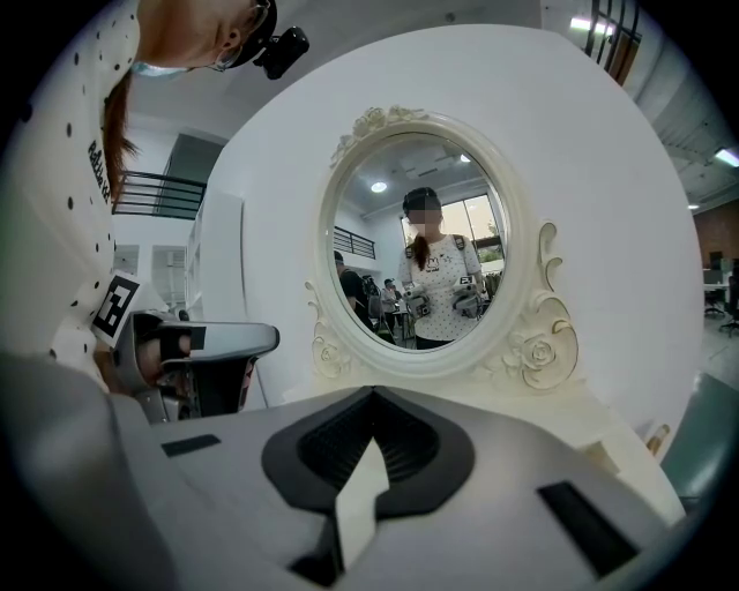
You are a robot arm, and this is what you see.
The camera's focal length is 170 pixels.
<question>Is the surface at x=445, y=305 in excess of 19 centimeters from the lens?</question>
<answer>Yes.</answer>
